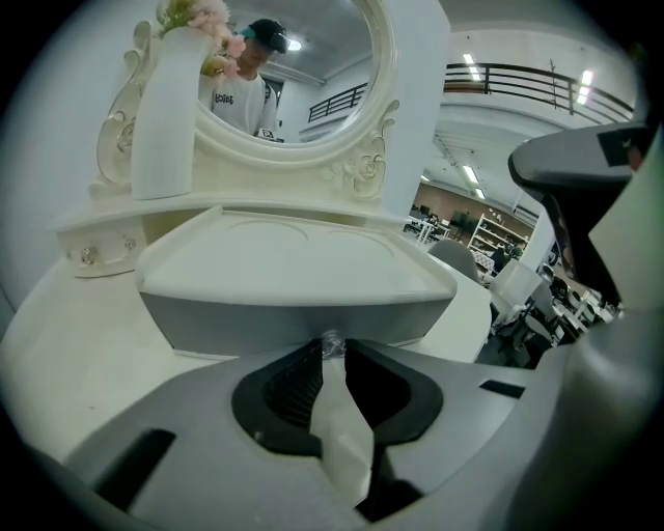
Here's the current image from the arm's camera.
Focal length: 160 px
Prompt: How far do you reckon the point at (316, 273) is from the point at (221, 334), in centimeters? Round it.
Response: Around 7 centimeters

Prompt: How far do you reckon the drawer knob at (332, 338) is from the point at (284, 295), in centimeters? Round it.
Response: Around 6 centimeters

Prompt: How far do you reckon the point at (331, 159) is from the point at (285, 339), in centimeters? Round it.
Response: Around 36 centimeters

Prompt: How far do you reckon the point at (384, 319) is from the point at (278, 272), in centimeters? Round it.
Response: Around 8 centimeters

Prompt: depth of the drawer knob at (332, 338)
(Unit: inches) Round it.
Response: Around 4 inches

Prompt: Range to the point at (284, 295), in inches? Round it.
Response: Around 3 inches

